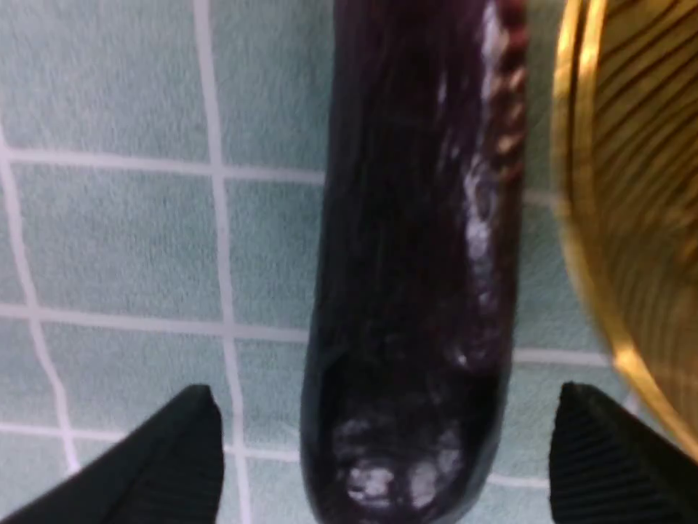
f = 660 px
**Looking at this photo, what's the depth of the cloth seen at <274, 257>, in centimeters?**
14.7 cm

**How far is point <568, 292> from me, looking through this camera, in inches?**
5.5 in

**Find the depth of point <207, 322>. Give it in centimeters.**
15.8 cm

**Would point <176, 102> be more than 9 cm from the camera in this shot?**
yes

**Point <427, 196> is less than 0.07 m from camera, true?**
no

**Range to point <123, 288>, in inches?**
6.2 in

